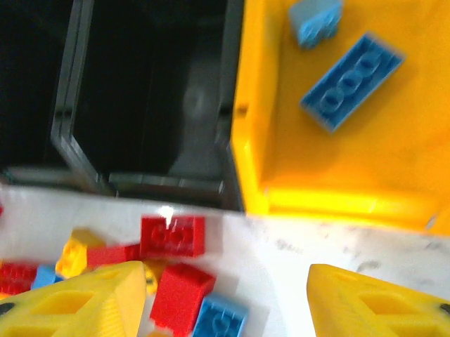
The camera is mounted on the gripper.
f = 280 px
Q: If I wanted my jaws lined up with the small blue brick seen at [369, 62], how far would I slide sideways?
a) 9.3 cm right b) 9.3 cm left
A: a)
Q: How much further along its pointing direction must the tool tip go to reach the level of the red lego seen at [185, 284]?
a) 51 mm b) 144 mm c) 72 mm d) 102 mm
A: c)
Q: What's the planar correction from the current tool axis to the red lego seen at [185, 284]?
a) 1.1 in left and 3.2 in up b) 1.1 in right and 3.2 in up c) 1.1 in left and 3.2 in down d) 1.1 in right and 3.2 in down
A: c)
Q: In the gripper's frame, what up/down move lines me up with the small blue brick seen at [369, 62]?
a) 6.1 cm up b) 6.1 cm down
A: a)
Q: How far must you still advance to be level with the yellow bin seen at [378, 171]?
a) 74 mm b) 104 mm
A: b)
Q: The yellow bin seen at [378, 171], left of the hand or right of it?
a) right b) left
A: a)
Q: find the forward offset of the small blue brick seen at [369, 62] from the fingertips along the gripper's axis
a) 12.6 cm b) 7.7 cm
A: a)
